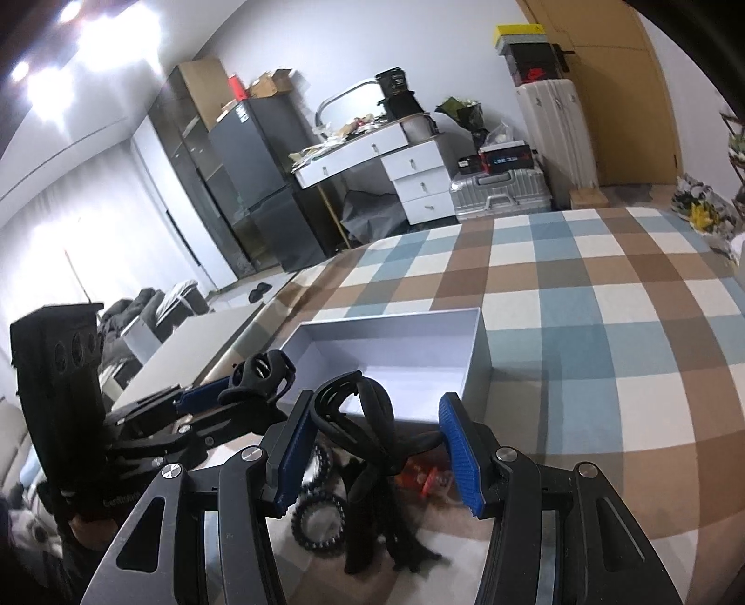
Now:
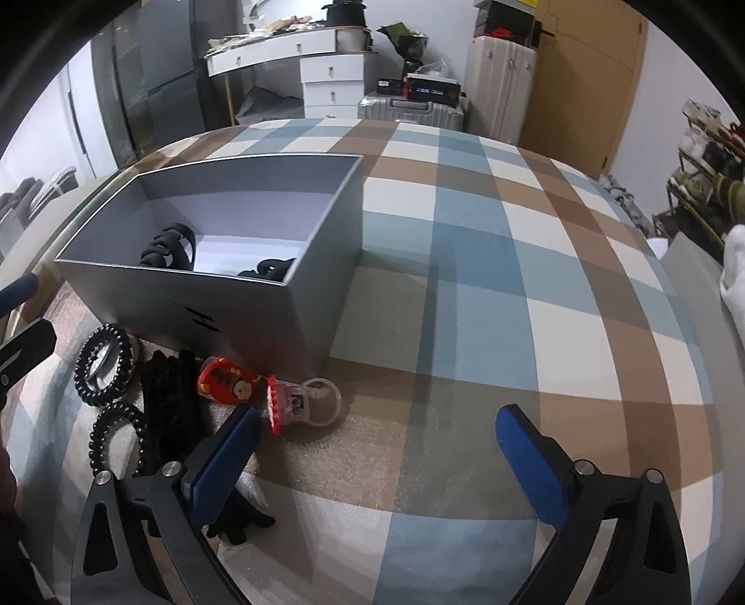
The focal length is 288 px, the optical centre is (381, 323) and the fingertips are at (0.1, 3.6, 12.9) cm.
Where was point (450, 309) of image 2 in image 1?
[558, 402]
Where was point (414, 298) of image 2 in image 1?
[532, 399]
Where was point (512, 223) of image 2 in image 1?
[602, 307]
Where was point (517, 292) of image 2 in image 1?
[608, 375]
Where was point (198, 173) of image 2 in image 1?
[358, 326]
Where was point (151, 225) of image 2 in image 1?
[322, 360]
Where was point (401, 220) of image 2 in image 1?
[517, 333]
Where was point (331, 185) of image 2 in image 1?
[468, 330]
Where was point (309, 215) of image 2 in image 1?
[454, 350]
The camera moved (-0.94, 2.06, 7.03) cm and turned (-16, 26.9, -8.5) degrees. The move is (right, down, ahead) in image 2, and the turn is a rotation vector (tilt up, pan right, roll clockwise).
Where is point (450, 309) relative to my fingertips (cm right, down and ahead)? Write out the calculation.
Match in image 1: (558, 402)
Lens distortion: too large to triangulate
Depth by eye ≈ 15.3 cm
Right of the camera = (x − centre x) × depth / focal length = (450 − 381) × 15.3 / 288 = 3.7 cm
Down from the camera = (y − centre y) × depth / focal length = (309 − 323) × 15.3 / 288 = -0.7 cm
Offset = (right, down, depth) − fingertips = (3.7, -0.7, 15.3) − (0.1, 3.6, 12.9) = (3.6, -4.3, 2.4) cm
Would closing now pinch that exact spot? no
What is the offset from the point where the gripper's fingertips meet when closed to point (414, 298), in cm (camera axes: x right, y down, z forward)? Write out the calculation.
Match in image 1: (532, 399)
Lens distortion: too large to triangulate
Depth by eye ≈ 15.6 cm
Right of the camera = (x − centre x) × depth / focal length = (414 − 381) × 15.6 / 288 = 1.8 cm
Down from the camera = (y − centre y) × depth / focal length = (298 − 323) × 15.6 / 288 = -1.4 cm
Offset = (right, down, depth) − fingertips = (1.8, -1.4, 15.6) − (0.1, 3.6, 12.9) = (1.7, -5.0, 2.7) cm
Would closing now pinch that exact spot? no
